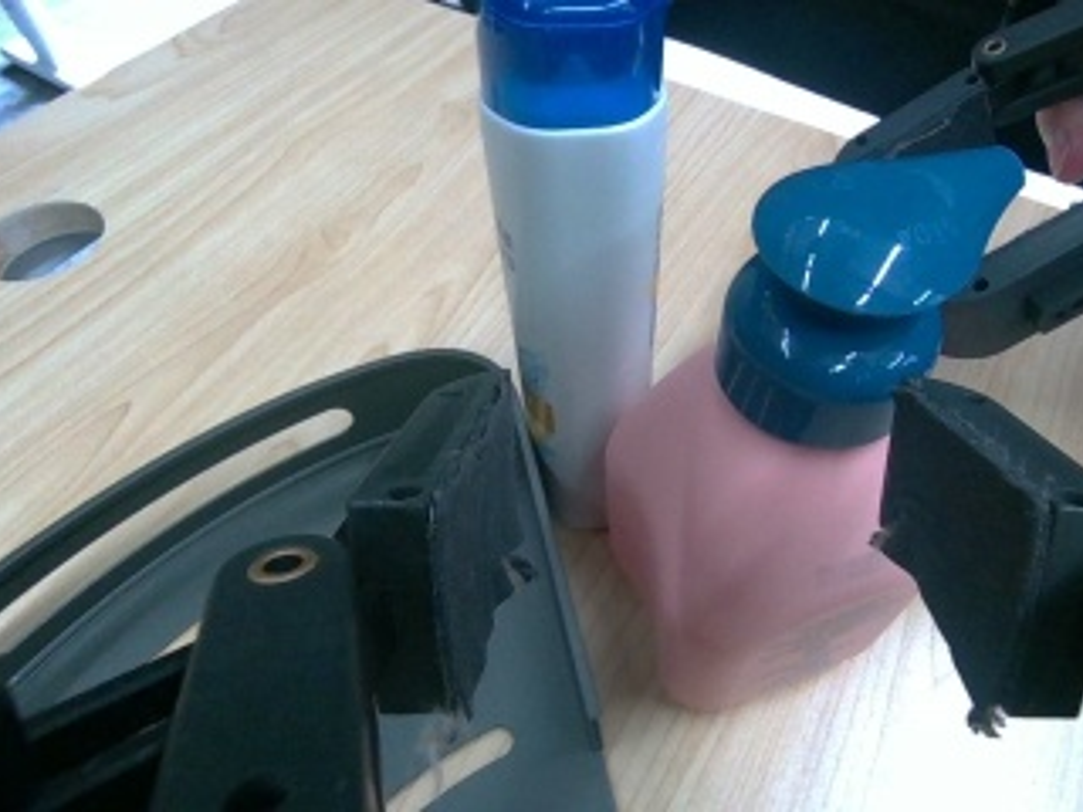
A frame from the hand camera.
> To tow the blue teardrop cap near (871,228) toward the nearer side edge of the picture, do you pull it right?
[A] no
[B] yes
[B]
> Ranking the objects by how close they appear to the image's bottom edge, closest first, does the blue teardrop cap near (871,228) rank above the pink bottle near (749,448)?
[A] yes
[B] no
[B]
